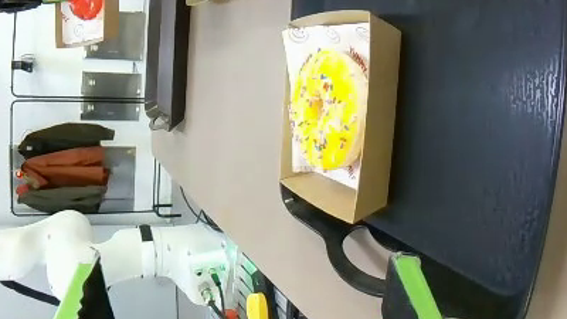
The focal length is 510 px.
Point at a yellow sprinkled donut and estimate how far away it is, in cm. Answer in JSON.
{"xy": [328, 101], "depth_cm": 37.8}
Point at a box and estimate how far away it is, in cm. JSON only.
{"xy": [350, 204], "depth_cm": 36.6}
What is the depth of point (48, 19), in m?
4.20
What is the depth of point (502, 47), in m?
0.26
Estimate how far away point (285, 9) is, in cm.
53.9
